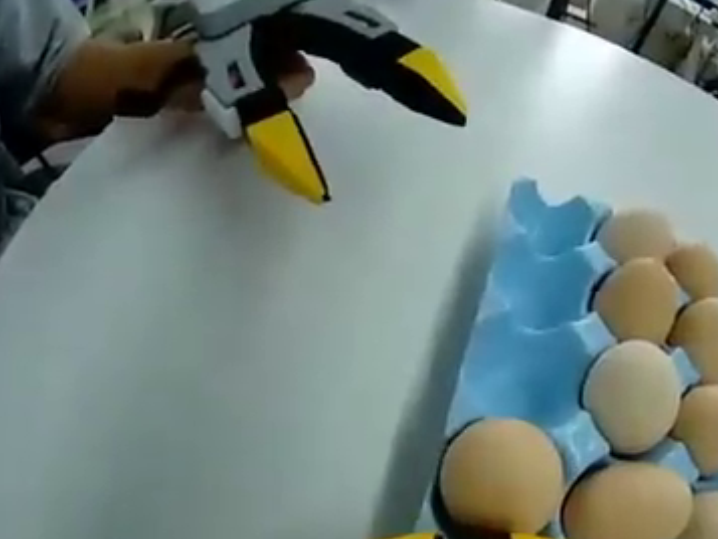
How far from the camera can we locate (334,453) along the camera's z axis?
0.530ft

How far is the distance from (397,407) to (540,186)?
7.27 inches

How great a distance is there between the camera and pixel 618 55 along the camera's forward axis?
497 millimetres

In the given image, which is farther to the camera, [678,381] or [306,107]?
[306,107]

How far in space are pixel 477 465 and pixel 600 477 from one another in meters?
0.048

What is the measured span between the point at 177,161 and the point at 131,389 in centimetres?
16.0

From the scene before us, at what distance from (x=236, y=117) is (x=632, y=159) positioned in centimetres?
31.7

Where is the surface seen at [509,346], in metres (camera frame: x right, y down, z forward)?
(0.060, 0.031, 0.160)

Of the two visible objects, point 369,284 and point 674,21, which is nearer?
point 369,284

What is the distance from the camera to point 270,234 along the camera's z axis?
23.1cm

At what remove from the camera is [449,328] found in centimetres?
19.8

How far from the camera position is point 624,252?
182 millimetres

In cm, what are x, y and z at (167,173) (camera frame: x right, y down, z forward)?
(-13.2, -6.7, 26.4)

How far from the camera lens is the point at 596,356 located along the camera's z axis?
14.6 cm

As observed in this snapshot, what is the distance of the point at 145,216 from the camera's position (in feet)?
0.793

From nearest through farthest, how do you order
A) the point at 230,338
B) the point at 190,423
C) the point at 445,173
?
the point at 190,423 → the point at 230,338 → the point at 445,173

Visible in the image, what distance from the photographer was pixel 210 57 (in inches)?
8.22

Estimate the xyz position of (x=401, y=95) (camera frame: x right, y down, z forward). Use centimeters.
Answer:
(1.8, -9.4, 21.6)

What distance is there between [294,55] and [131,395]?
219 millimetres

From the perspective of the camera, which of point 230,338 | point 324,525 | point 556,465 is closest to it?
point 556,465

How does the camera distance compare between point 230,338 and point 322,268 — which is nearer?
point 230,338

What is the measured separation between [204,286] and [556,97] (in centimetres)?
35.0

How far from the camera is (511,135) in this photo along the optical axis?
0.304 meters
